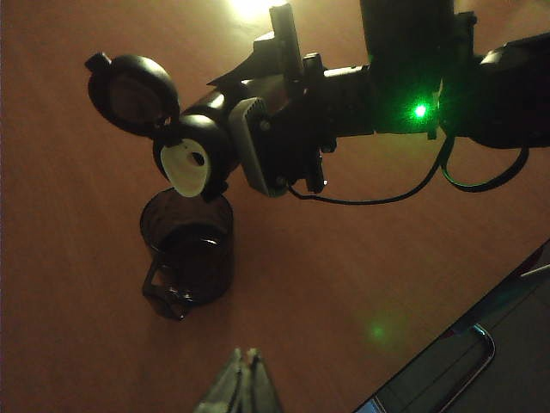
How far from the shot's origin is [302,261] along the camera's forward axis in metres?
0.422

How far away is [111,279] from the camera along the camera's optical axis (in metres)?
0.395

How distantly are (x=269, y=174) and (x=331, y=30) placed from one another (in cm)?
53.7

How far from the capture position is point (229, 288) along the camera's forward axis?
0.395 meters

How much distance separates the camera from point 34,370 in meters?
0.337

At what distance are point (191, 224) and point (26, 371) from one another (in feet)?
0.615

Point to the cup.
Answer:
(190, 249)

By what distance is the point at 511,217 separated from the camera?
47.8 centimetres

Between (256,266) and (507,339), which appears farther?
(507,339)

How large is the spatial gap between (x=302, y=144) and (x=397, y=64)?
89mm

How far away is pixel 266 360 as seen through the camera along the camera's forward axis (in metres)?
0.354

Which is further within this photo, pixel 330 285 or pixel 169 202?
pixel 330 285

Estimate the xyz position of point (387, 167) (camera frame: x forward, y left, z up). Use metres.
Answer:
(0.519, -0.139, 0.053)

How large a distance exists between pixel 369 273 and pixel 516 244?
181 mm

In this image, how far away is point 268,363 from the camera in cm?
35.3

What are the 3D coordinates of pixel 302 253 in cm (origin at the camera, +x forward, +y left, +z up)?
(42.8, -2.3, -5.0)

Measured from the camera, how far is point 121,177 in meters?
0.480
